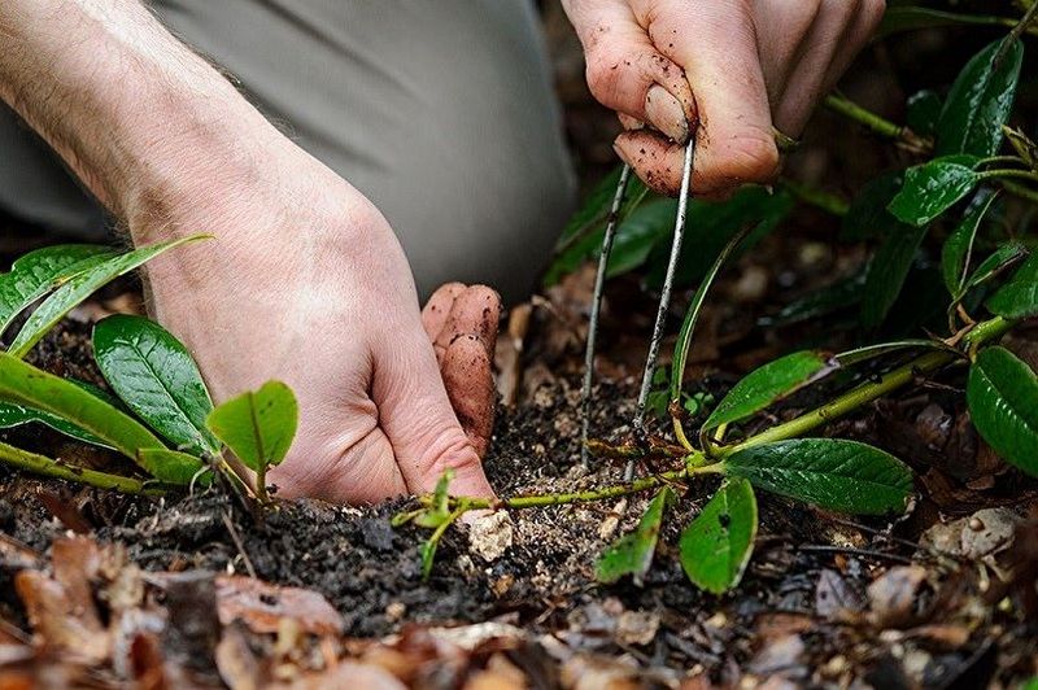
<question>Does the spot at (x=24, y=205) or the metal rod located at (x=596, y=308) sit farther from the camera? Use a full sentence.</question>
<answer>In this photo, of the spot at (x=24, y=205) and the metal rod located at (x=596, y=308), the more distant one is the spot at (x=24, y=205).</answer>
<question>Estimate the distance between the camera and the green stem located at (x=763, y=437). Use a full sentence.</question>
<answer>In this image, the depth of the green stem located at (x=763, y=437) is roughly 0.618 m.</answer>
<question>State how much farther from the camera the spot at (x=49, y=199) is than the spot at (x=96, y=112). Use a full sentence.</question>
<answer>Along the optical axis, the spot at (x=49, y=199) is offset behind the spot at (x=96, y=112) by 0.224 m.</answer>
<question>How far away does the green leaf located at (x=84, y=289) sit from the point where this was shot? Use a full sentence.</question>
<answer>The green leaf located at (x=84, y=289) has a depth from the camera of 0.586 m.</answer>
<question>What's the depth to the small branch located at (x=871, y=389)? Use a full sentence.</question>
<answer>From the lens, the small branch located at (x=871, y=389) is about 0.639 m away.</answer>
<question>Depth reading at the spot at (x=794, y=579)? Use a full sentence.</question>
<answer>The estimated depth of the spot at (x=794, y=579) from the camera is 0.581 m.</answer>
